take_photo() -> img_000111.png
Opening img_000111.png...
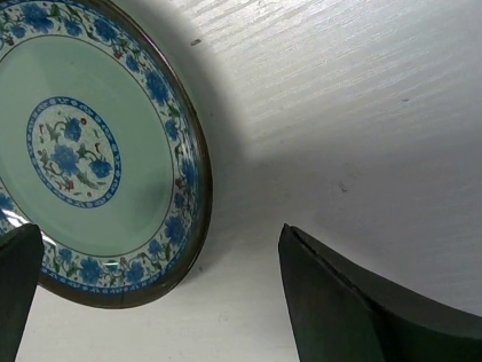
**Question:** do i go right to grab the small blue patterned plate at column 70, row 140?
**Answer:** No.

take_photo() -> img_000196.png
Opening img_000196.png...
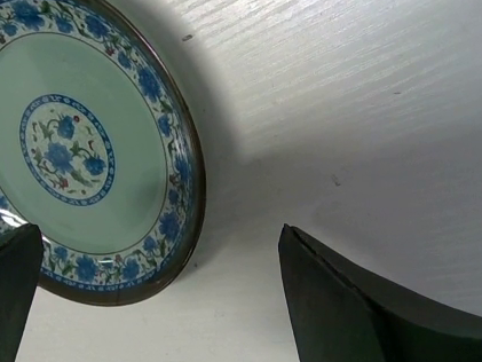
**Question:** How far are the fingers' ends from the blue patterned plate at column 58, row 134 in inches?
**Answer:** roughly 3.3 in

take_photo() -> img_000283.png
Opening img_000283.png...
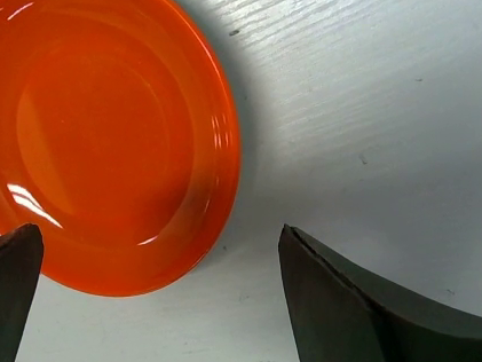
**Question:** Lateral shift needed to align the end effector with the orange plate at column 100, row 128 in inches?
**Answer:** 1.3 in to the left, roughly.

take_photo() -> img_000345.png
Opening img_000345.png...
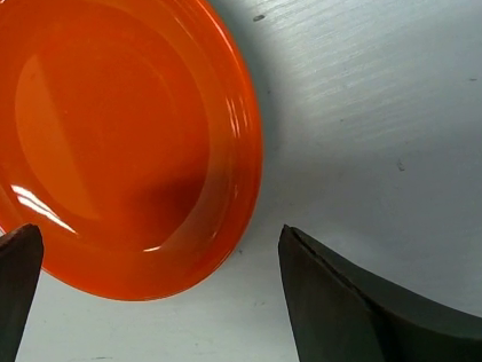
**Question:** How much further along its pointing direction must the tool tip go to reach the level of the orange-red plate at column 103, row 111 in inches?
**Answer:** 2.6 in more.

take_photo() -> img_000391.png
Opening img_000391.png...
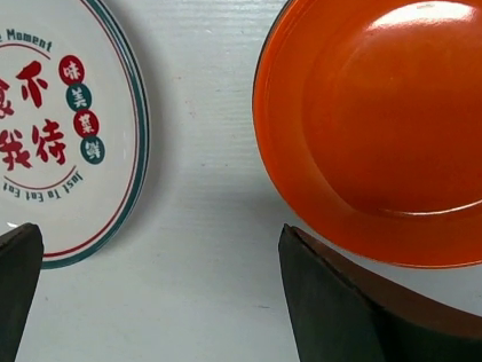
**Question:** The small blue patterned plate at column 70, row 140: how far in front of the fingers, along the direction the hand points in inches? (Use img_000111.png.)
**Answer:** Roughly 2.5 in.

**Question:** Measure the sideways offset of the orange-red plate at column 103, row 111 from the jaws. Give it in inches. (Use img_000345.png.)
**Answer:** 1.1 in to the left.

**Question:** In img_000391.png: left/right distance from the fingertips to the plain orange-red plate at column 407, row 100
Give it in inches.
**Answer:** Looks like 4.5 in to the right.

